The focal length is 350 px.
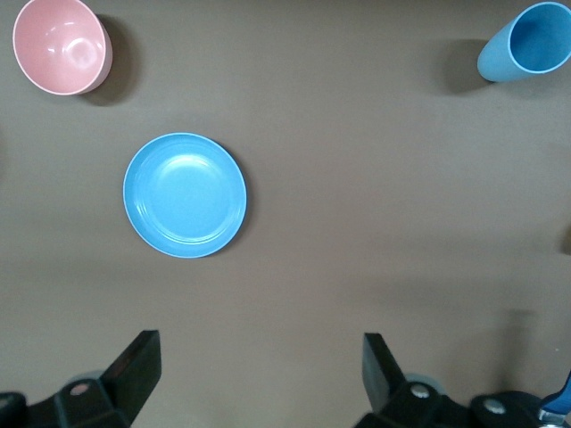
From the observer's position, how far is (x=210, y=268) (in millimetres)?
583

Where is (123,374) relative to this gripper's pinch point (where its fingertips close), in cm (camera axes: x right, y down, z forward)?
(-4.5, -0.6, -4.7)

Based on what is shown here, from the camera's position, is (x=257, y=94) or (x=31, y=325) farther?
(x=31, y=325)

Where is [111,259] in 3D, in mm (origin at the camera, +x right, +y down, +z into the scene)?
(-305, 77, 593)

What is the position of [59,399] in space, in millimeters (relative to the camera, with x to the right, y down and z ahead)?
(-68, 55, 102)

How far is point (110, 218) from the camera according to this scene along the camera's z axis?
0.581m

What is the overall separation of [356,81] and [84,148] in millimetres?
449

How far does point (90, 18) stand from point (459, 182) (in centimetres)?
60.0

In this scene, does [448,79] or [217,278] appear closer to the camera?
[448,79]

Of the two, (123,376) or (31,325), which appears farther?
(31,325)

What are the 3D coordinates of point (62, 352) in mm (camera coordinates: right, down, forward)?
(-415, 253, 630)

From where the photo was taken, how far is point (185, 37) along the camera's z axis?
523 mm

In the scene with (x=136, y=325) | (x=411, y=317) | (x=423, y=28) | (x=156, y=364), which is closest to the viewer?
(x=156, y=364)

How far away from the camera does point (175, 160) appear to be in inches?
21.70

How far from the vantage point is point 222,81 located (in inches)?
20.89

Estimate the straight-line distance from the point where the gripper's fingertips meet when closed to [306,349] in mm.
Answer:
467

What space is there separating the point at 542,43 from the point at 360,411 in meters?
0.630

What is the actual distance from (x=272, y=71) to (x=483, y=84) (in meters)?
0.313

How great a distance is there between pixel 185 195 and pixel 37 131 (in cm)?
26.7

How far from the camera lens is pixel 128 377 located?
120mm

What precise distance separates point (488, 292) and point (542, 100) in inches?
11.98

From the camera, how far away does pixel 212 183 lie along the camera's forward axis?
553 mm

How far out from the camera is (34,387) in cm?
64.7

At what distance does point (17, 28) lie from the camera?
48.7 cm

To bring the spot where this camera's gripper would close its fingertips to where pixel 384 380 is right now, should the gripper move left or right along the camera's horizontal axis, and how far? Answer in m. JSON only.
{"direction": "right", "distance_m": 0.043}

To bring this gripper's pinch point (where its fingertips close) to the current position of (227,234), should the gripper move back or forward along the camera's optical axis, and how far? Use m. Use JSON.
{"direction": "forward", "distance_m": 0.392}

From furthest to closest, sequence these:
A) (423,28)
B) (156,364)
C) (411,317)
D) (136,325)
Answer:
(136,325)
(411,317)
(423,28)
(156,364)
